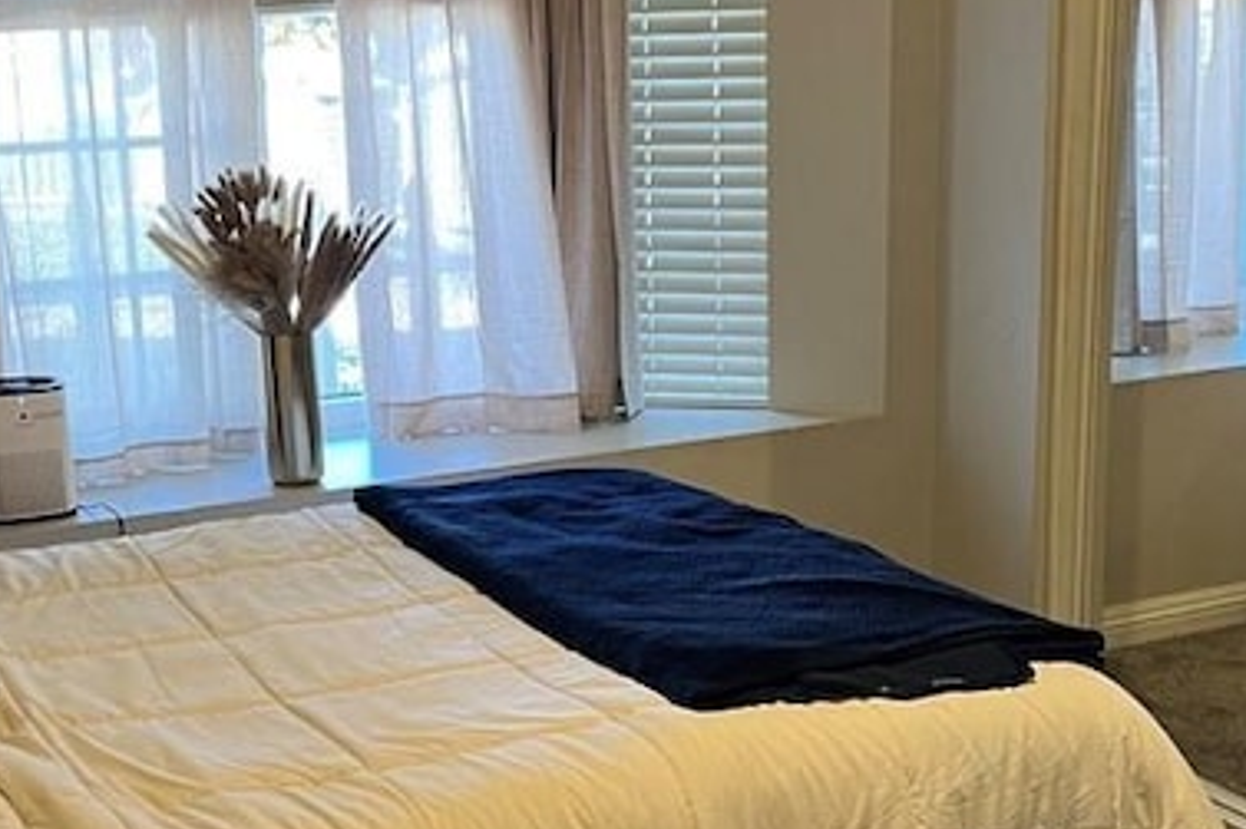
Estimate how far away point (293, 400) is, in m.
4.04
